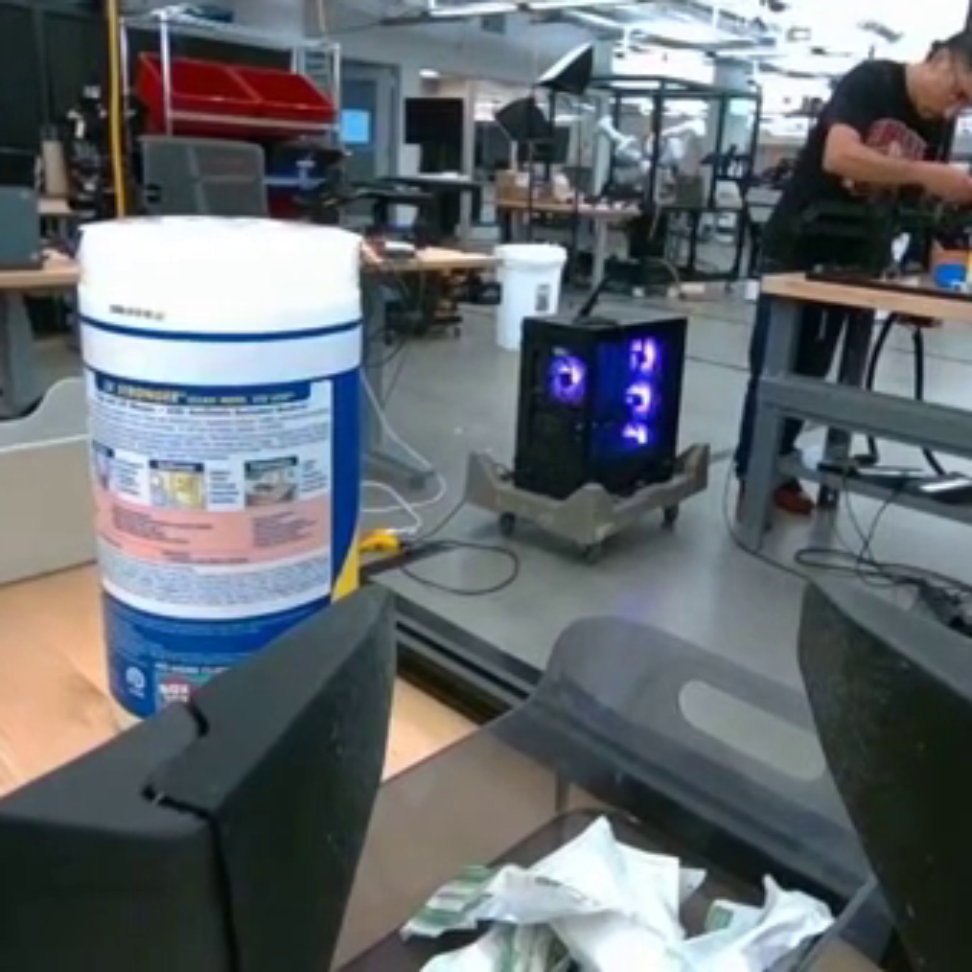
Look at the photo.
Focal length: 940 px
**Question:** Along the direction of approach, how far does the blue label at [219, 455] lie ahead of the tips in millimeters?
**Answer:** 229 millimeters

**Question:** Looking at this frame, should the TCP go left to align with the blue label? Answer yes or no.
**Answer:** yes

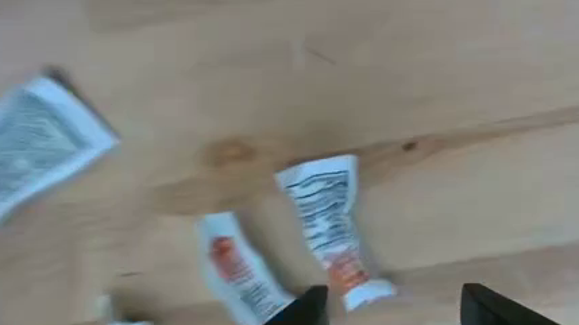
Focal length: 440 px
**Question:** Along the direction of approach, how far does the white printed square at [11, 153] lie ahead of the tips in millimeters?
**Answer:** 35 millimeters

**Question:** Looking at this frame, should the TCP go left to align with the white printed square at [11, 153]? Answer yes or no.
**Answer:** yes

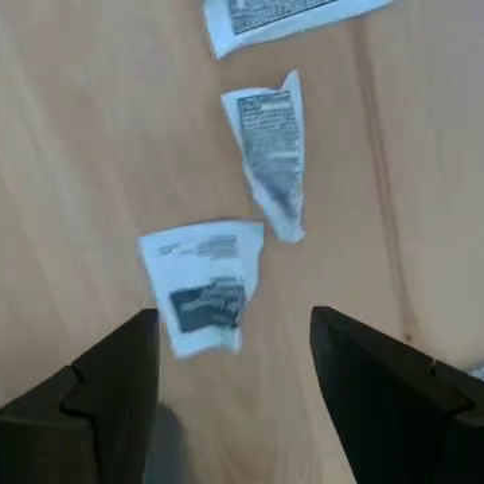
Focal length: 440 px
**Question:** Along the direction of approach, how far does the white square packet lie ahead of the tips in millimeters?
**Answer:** 69 millimeters

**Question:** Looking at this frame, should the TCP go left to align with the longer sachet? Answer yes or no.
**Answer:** no

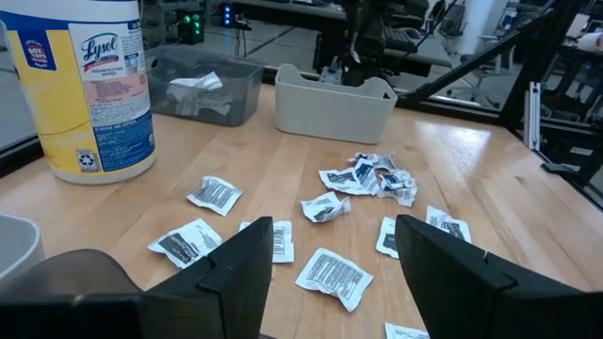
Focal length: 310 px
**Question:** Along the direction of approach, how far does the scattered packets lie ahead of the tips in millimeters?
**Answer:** 121 millimeters

